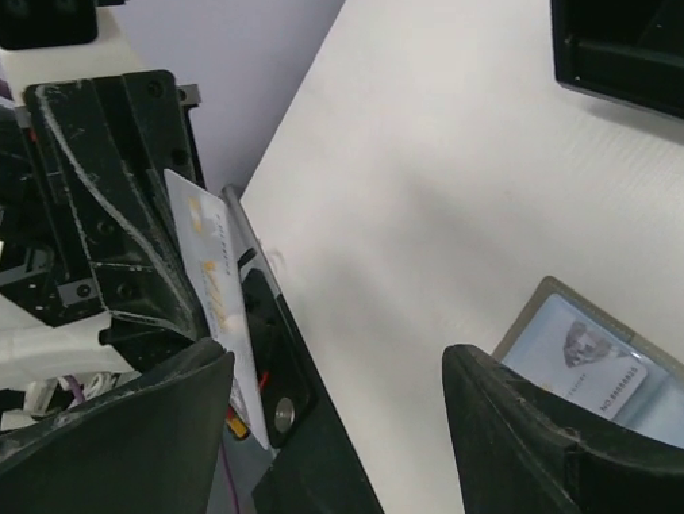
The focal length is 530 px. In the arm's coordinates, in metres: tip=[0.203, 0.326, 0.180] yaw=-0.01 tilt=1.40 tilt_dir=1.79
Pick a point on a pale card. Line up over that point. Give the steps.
Pale card: at (210, 275)
Where the gripper would land: (625, 417)
Gap right in the image ≈ -0.032 m
Gap up in the image ≈ 0.028 m
Image right, in the arm's axes = (cos(yaw), sin(yaw)) = (cos(-0.01), sin(-0.01)) = (1.000, -0.010)
Image up, in the arm's axes = (-sin(yaw), cos(yaw)) = (0.010, 1.000)
Move = gap right × image right + gap up × image up = -0.032 × (1.000, -0.010) + 0.028 × (0.010, 1.000) = (-0.032, 0.028) m
Goal = tip + move = (0.203, 0.326) + (-0.032, 0.028) = (0.171, 0.354) m
Length of the move = √((-0.032)² + 0.028²) = 0.043 m
Lined up before moving (within 0.02 m)? 0.043 ≥ 0.02, so no
